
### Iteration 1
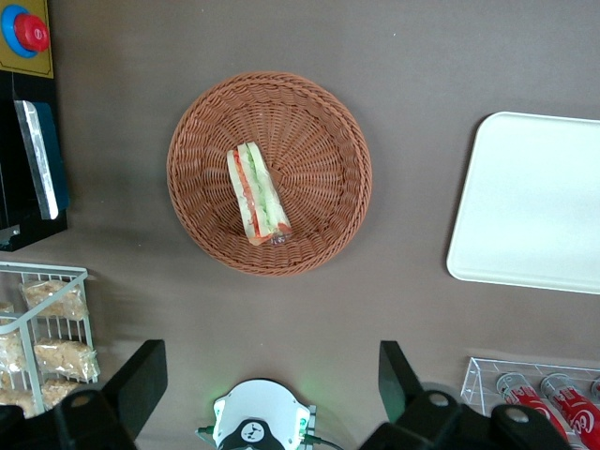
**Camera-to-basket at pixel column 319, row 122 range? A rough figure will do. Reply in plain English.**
It's roughly 0.53 meters from the lens.

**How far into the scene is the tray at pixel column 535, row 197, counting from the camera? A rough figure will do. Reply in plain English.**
Maybe 0.55 meters.

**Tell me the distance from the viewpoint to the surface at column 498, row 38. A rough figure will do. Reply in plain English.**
About 0.49 meters.

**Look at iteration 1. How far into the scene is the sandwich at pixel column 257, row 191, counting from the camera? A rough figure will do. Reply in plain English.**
Roughly 0.49 meters from the viewpoint.

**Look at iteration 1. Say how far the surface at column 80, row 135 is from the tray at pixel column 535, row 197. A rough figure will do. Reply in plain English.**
I get 0.71 meters.


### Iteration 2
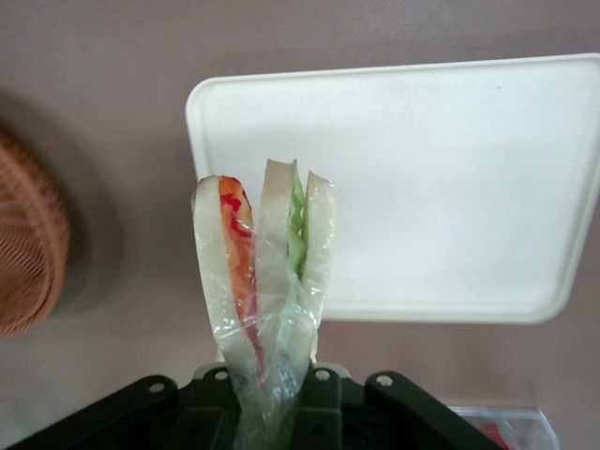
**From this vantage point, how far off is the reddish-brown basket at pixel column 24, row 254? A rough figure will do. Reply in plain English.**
The reddish-brown basket at pixel column 24, row 254 sits about 0.43 meters away.

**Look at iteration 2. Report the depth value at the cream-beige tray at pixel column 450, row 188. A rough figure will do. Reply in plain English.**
Looks like 0.35 meters.


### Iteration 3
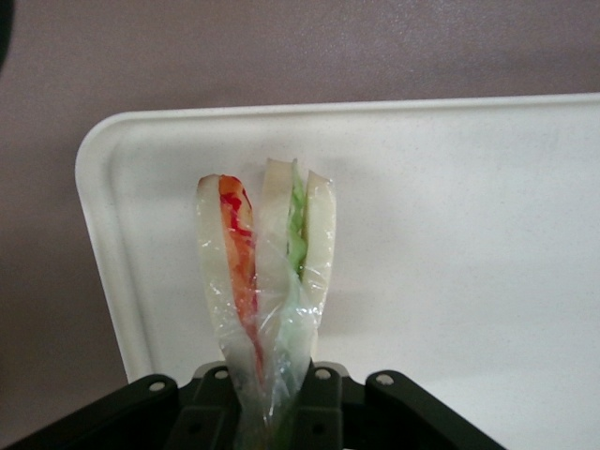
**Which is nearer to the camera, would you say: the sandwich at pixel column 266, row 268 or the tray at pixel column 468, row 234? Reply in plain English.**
The sandwich is nearer.

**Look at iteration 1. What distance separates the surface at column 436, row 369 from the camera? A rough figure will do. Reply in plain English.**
Maybe 0.66 meters.

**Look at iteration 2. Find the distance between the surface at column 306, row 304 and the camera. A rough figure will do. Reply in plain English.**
Estimated at 0.14 meters.

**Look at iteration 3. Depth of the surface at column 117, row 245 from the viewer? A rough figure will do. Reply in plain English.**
Roughly 0.20 meters from the viewpoint.

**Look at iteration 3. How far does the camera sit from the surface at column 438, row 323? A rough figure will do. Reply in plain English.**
That's 0.21 meters.

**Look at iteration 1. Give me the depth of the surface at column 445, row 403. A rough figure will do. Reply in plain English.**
0.10 meters or so.

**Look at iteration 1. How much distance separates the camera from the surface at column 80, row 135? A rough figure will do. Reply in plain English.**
It's about 0.56 meters away.

